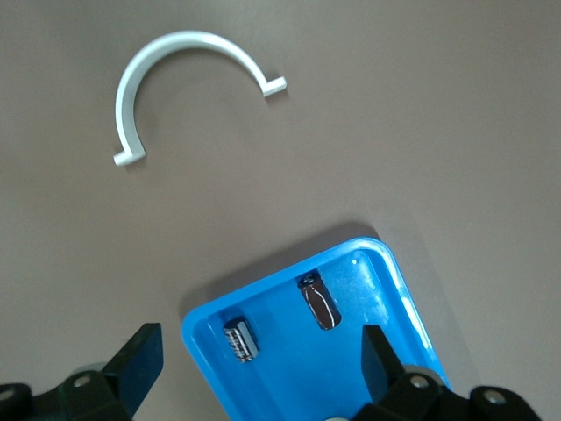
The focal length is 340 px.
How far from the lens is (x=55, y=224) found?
0.40 m

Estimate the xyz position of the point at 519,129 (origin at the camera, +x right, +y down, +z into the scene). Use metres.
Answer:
(0.259, -0.093, 0.369)

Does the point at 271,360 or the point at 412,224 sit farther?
the point at 271,360

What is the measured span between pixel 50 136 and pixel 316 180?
1.001 feet

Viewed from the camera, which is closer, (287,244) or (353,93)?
(353,93)

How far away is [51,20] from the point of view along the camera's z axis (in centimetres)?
35.4

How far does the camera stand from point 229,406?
41.7cm

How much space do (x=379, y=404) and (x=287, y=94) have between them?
1.086 feet

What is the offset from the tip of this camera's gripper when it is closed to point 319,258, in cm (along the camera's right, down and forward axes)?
(5.0, -1.4, 20.9)

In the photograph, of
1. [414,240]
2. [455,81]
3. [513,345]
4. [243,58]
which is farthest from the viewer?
[513,345]

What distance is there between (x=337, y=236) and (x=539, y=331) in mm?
284

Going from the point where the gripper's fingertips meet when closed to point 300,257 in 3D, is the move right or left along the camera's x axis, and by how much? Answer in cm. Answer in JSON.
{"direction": "right", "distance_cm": 3.0}

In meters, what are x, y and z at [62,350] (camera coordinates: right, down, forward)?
(-0.289, 0.178, 0.441)

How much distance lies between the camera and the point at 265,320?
1.389 feet

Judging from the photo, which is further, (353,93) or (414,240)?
(414,240)

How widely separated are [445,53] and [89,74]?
38.1 cm

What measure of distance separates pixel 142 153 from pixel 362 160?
0.805ft

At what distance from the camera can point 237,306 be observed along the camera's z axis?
1.374 feet

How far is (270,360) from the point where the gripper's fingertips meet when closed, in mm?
299

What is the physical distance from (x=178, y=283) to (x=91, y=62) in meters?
0.27

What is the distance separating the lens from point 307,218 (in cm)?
39.6

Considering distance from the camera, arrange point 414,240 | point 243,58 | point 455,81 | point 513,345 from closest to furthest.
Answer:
point 243,58 < point 455,81 < point 414,240 < point 513,345

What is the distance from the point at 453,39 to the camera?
1.150 feet

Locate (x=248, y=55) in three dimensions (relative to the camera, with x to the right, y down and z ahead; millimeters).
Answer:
(-37, -168, 358)

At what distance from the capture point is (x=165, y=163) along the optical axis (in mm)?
385

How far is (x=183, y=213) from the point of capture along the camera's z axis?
0.40m

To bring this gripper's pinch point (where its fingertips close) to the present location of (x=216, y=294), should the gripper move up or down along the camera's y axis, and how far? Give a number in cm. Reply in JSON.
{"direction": "down", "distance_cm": 3.6}
